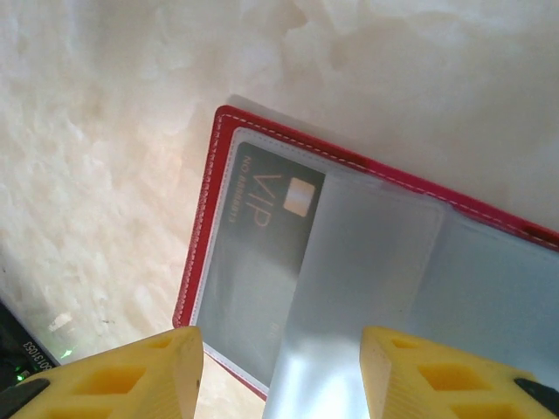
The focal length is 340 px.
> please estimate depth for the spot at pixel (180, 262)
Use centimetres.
16.0
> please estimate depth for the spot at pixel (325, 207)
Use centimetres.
10.6
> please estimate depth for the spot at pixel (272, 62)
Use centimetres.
11.5
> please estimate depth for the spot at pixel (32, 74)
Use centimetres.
19.1
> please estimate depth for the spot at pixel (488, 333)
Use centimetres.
9.4
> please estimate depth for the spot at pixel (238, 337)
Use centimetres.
13.7
